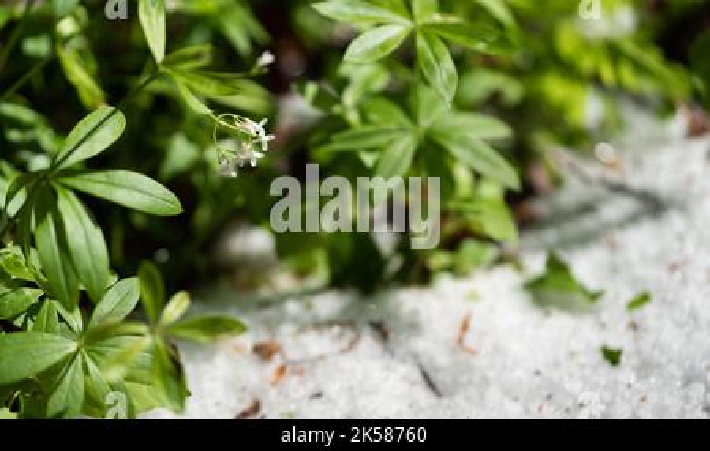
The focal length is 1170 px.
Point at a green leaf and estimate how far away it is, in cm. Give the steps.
Pixel: (127, 191)
Edge pixels: (62, 177), (182, 207)
Size in pixels = √((182 - 62)² + (207 - 177)²) = 124 px
Real size ≈ 3.0 cm
Distance = focal length · real size / size in pixels = 1170 · 3.0 / 124 = 28.3 cm
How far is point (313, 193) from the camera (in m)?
0.37
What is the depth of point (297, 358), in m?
0.35
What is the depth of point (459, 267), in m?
0.39
